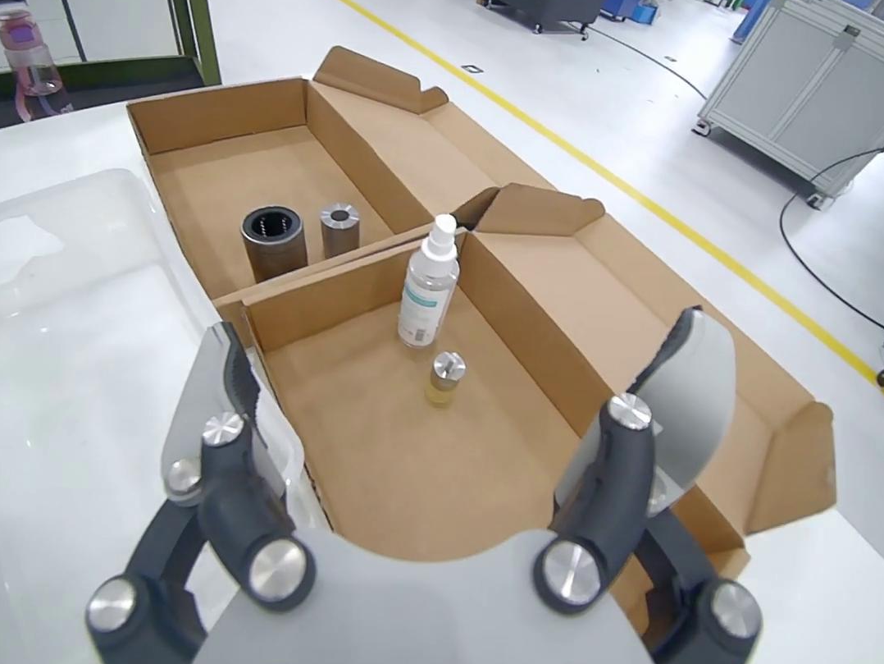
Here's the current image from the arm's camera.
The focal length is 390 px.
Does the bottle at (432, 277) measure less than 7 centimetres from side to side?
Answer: Yes.
